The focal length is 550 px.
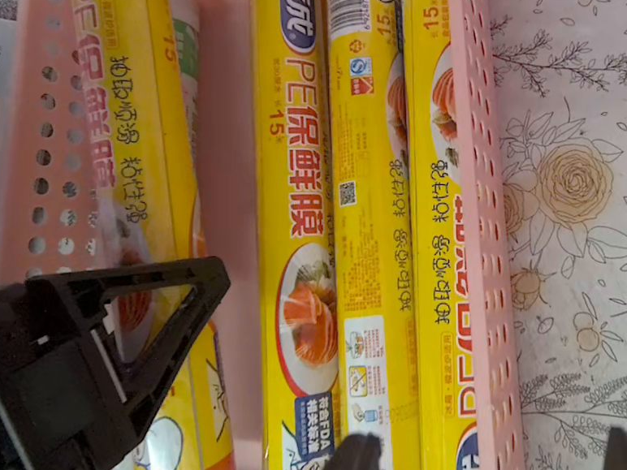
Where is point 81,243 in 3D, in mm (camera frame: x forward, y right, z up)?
(380, -126, -1)

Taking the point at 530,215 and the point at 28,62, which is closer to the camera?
the point at 530,215

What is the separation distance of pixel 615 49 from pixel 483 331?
0.514ft

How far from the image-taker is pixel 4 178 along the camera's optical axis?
1.159ft

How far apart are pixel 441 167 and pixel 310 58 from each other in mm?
102

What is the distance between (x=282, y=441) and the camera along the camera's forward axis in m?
0.289

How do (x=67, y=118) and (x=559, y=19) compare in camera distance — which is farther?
(x=67, y=118)

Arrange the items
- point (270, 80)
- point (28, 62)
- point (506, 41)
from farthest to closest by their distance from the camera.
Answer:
1. point (28, 62)
2. point (270, 80)
3. point (506, 41)

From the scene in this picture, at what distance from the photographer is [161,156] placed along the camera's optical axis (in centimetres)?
28.8

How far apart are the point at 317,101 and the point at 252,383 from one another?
0.509ft

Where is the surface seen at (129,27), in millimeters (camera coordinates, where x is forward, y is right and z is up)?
(285, -81, 92)

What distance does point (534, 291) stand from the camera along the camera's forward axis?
263 millimetres

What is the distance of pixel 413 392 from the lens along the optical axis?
10.48 inches

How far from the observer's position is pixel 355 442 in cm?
9.8

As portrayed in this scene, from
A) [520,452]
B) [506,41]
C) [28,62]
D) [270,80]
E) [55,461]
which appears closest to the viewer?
[55,461]

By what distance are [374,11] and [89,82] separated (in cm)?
13.6

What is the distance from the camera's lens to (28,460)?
0.218m

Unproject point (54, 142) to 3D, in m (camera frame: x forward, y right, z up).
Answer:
(0.369, -0.139, 0.053)

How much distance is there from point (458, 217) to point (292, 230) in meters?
0.088

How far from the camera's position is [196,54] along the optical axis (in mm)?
373

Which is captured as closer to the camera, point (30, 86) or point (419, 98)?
point (419, 98)

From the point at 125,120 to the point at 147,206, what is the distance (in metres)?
0.039

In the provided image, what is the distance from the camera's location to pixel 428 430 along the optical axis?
0.826 ft
